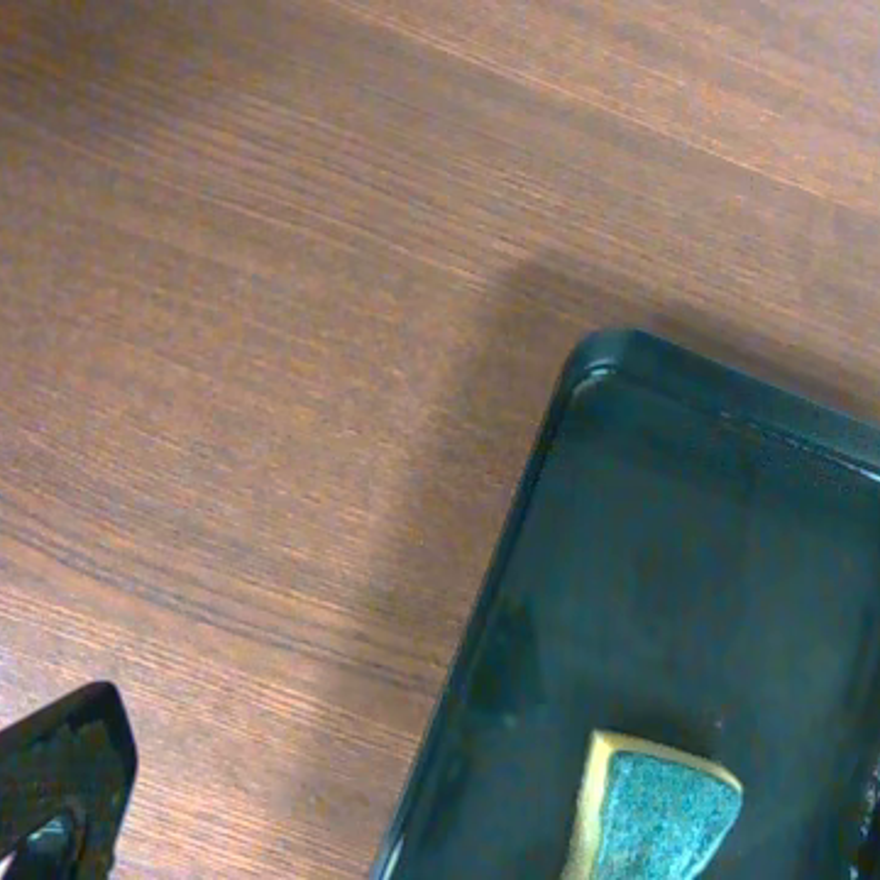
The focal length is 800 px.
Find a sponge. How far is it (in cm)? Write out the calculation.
Pixel: (658, 807)
Opposite edges: (577, 803), (726, 833)
Apparent span = sqrt((726 - 577)**2 + (833 - 803)**2) = 152 px
Real span ~ 5.4 cm
Distance = focal length * real span / apparent span = 800 * 5.4 / 152 = 28.4 cm
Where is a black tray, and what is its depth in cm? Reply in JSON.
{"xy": [751, 570], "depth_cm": 33.0}
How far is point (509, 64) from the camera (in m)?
0.366
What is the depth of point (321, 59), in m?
0.357
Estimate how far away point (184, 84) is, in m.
0.348
